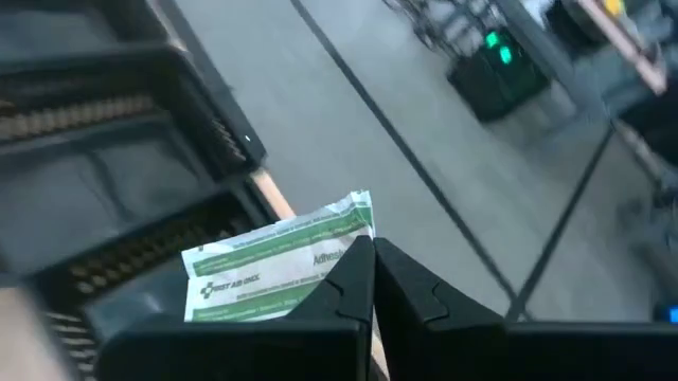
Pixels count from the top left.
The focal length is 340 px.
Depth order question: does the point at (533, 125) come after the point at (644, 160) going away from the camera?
No.
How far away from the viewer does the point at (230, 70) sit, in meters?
About 1.40 meters.
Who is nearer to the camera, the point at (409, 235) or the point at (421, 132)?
The point at (409, 235).
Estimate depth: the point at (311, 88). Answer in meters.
About 1.60 meters.
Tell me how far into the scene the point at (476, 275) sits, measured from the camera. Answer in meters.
About 1.55 meters.
